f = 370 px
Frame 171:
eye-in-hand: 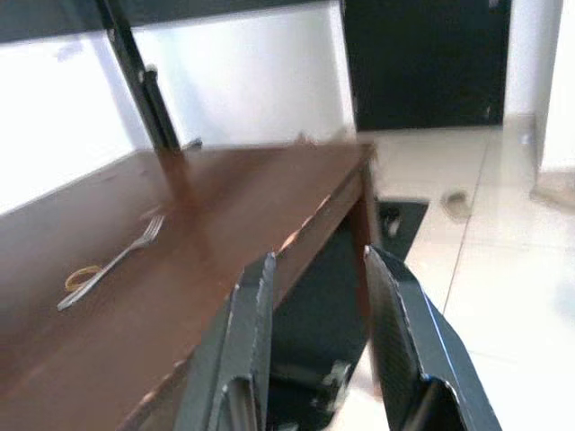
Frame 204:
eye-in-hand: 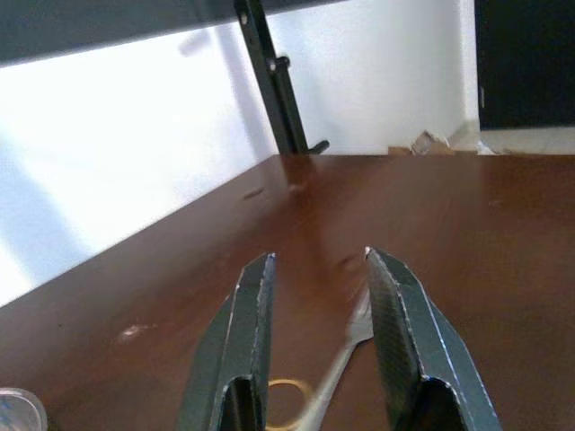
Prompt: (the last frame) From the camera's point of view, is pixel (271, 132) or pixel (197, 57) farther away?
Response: pixel (271, 132)

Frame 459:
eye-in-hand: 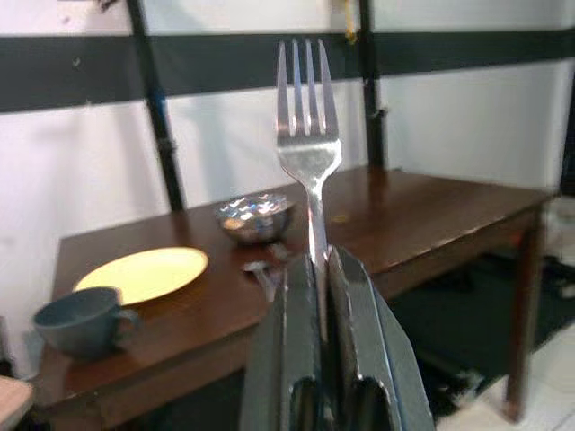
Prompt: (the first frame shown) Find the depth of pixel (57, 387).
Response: 289 mm

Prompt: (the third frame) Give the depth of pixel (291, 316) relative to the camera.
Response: 76 mm

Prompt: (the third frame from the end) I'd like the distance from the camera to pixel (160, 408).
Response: 267 mm

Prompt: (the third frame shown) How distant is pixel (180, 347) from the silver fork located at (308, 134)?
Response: 364 mm

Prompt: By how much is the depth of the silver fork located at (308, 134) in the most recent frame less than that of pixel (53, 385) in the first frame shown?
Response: 158 mm

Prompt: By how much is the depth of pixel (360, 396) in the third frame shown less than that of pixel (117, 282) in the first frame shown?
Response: 334 mm

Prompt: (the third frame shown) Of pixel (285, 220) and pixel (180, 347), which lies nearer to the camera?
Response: pixel (180, 347)

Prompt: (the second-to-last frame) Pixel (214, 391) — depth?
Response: 66 mm

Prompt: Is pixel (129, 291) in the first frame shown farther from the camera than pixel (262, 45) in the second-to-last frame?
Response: no

